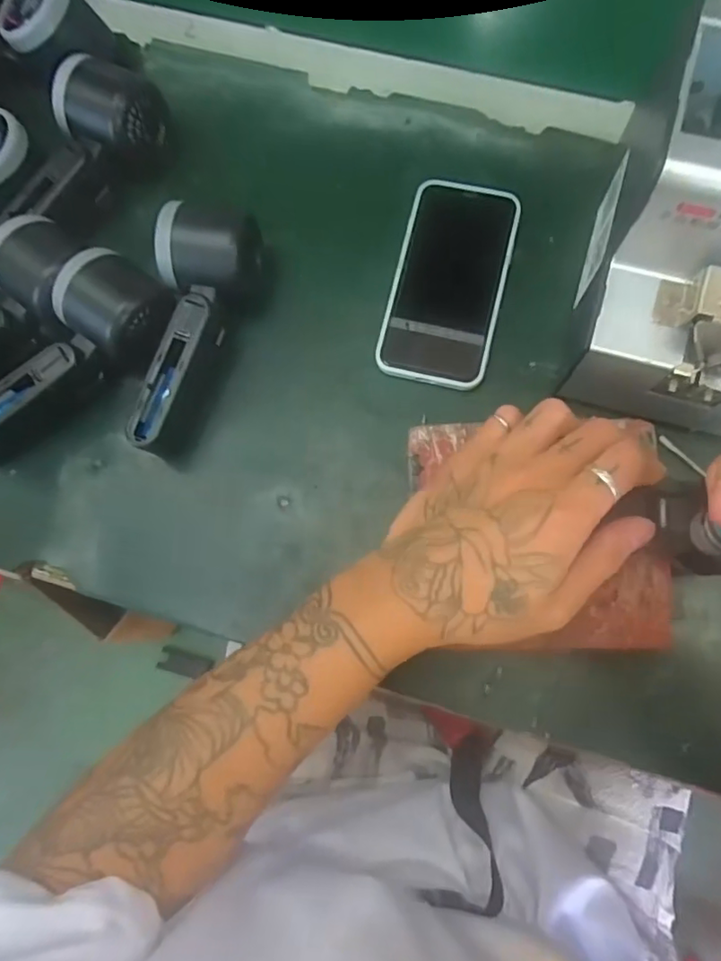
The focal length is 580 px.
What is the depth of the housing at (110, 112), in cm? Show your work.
Edges: (51, 86), (168, 127)
Physical span ≈ 8.7 cm
Apparent span = √((168 - 51)² + (127 - 86)²) = 124 px
Depth = focal length · physical span / apparent span = 580 · 8.7 / 124 = 40.7 cm
